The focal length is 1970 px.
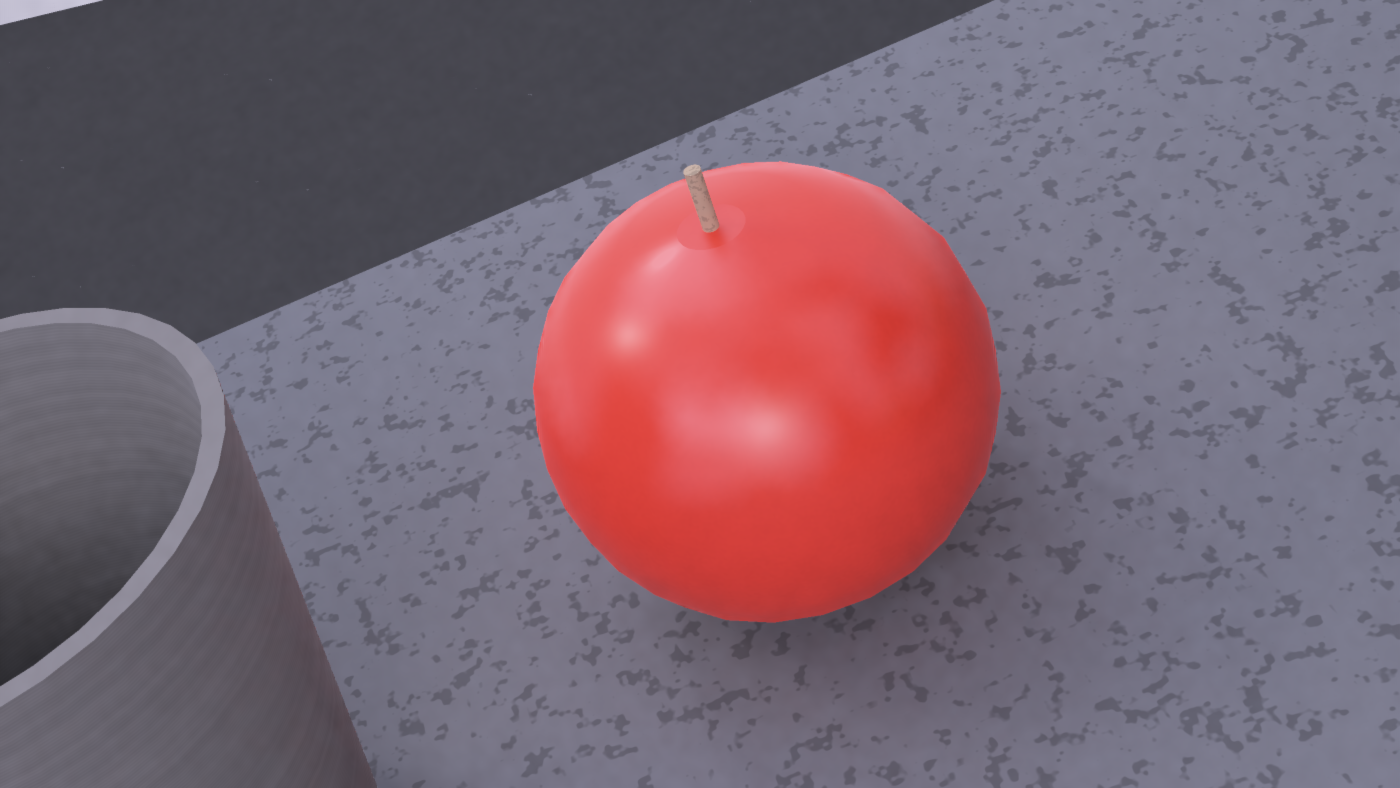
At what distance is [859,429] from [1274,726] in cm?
7.1

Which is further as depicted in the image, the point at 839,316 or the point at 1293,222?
the point at 1293,222

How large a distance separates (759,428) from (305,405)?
14.4 centimetres

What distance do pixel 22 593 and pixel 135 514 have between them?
0.021 m

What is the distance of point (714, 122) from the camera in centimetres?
41.6

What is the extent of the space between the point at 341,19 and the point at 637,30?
442 millimetres

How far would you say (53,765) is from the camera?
0.219m

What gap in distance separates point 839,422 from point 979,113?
0.474 ft

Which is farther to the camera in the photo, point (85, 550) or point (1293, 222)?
point (1293, 222)

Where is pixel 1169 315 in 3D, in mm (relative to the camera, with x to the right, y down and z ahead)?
(80, -13, 336)

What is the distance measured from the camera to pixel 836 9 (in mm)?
2210

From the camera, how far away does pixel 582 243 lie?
15.62 inches

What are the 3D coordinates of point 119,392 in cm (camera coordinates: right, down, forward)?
(-7.8, 0.0, 26.6)

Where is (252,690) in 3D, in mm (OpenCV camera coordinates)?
(-55, 36, 241)

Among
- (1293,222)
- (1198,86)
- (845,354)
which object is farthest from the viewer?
(1198,86)

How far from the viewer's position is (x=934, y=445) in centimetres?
27.5

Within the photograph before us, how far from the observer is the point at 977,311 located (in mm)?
288

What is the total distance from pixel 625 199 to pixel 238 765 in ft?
0.618

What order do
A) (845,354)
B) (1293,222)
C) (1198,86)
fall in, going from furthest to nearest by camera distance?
(1198,86) → (1293,222) → (845,354)

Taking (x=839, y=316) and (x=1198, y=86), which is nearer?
(x=839, y=316)

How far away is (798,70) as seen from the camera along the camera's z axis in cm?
214.1

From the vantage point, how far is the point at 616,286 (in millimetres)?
279

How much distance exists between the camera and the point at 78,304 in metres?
2.184
